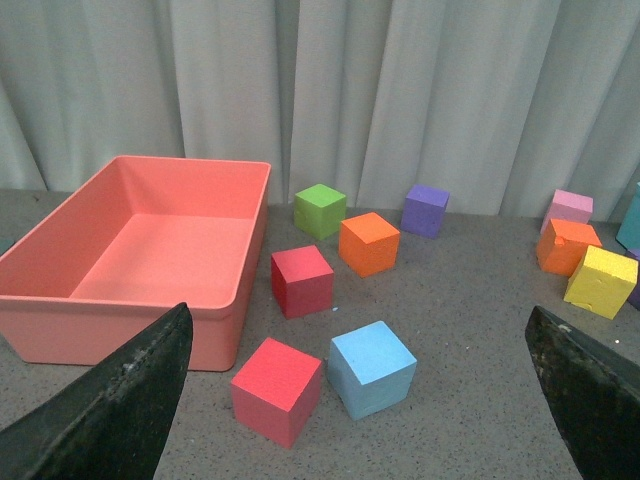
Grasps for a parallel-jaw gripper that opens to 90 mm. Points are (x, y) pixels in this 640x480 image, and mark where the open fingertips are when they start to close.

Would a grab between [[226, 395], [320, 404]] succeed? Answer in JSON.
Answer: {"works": true}

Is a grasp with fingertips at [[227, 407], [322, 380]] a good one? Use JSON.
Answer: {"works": true}

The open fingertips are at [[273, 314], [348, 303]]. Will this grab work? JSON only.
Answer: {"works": false, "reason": "slips"}

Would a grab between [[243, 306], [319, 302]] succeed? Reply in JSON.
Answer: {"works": false, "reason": "slips"}

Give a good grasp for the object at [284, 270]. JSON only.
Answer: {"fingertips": [[268, 290], [335, 281]]}

